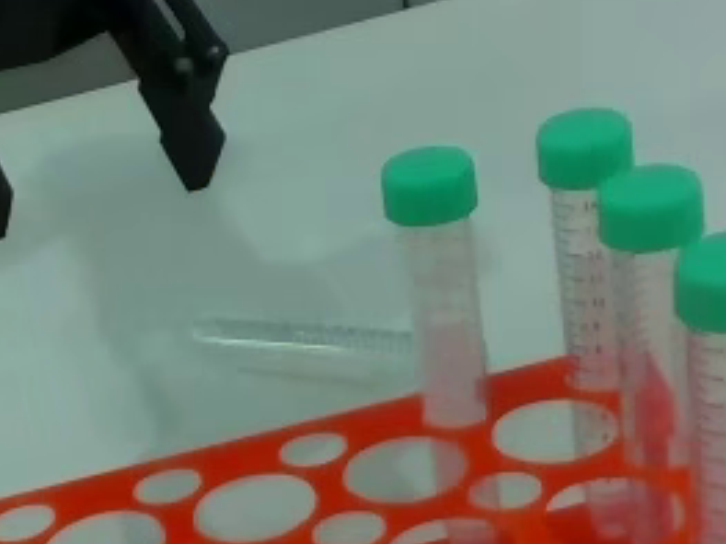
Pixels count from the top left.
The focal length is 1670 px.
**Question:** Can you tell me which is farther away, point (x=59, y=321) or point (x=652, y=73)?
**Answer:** point (x=652, y=73)

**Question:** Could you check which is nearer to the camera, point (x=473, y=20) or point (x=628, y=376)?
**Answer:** point (x=628, y=376)

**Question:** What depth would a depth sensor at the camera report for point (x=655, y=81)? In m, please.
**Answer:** 0.737

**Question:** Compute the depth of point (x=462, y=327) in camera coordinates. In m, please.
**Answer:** 0.393

